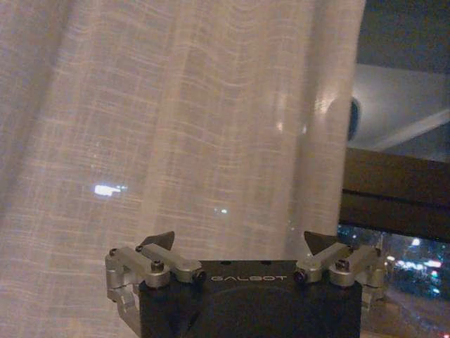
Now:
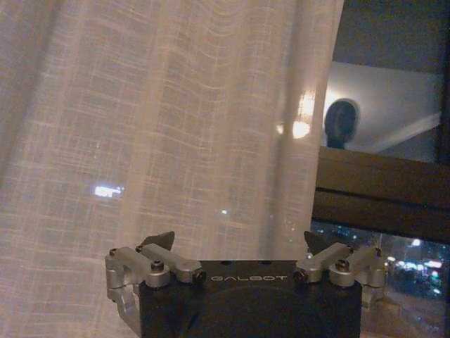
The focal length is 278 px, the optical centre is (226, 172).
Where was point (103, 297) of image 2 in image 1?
hidden
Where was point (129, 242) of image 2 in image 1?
hidden
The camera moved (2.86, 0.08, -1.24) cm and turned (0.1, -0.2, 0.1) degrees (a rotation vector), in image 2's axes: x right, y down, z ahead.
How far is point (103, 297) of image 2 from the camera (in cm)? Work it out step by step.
Same point in image 1: hidden, so can't triangulate
Depth ≈ 34.6 cm
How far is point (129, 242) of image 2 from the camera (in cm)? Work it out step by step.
Same point in image 1: hidden, so can't triangulate
Depth ≈ 33.0 cm
